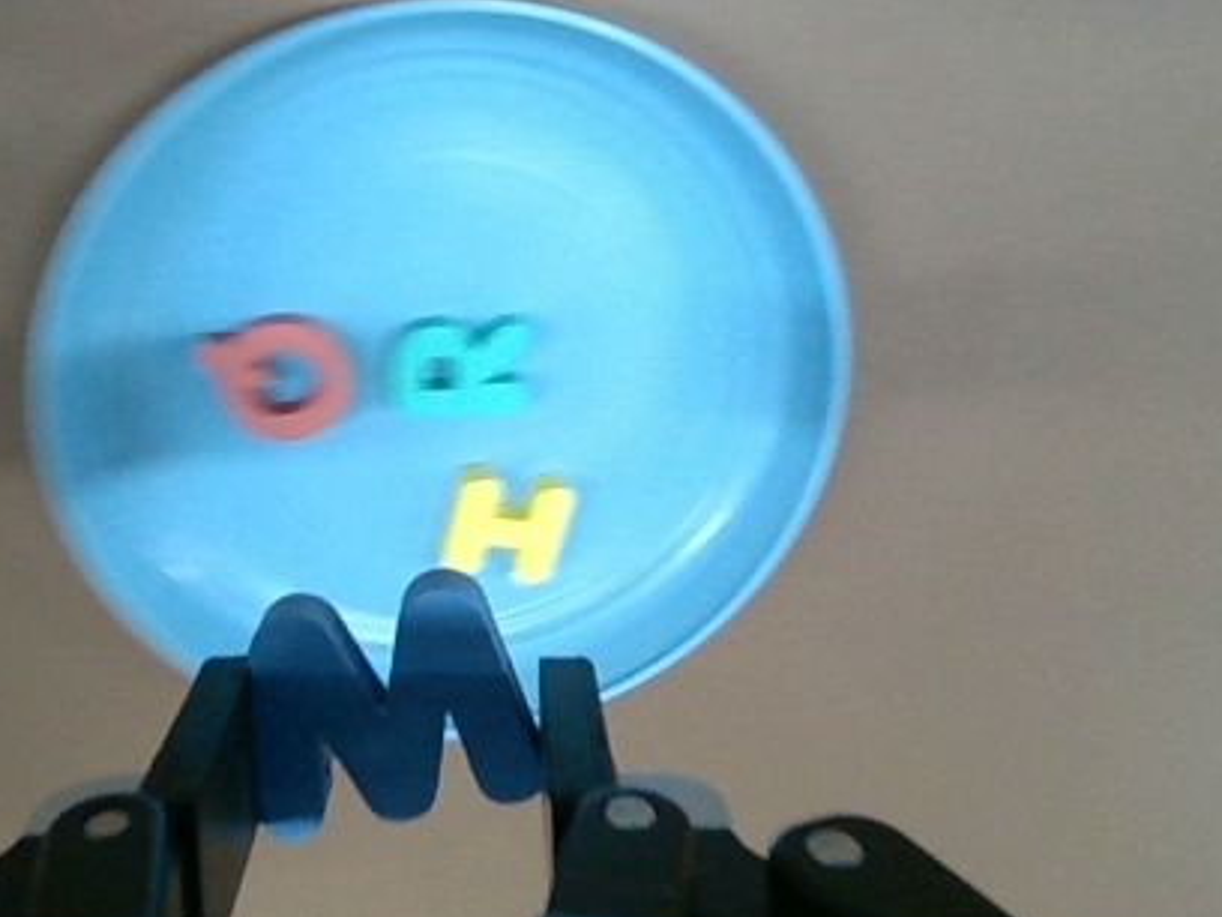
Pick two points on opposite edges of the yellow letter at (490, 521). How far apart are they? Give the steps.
Actual size ~ 3.1 cm
Edges: (451, 515), (563, 534)
Size in the image = sqrt((563 - 451)**2 + (534 - 515)**2) = 114 px
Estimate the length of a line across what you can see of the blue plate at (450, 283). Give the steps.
Actual size ~ 19.6 cm
Edges: (35, 317), (845, 364)
Size in the image = sqrt((845 - 35)**2 + (364 - 317)**2) = 811 px
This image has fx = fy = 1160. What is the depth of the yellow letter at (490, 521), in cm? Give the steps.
Distance = focal length * actual size / size in the image = 1160 * 3.1 / 114 = 31.5 cm
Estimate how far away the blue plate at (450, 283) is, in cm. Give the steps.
Distance = focal length * actual size / size in the image = 1160 * 19.6 / 811 = 28.0 cm
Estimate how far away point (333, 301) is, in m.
0.288
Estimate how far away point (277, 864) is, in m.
0.357
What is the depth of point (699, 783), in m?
0.361
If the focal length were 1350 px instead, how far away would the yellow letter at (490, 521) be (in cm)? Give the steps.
Distance = focal length * actual size / size in the image = 1350 * 3.1 / 114 = 36.7 cm
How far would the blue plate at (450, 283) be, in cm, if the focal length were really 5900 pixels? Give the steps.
Distance = focal length * actual size / size in the image = 5900 * 19.6 / 811 = 142.6 cm
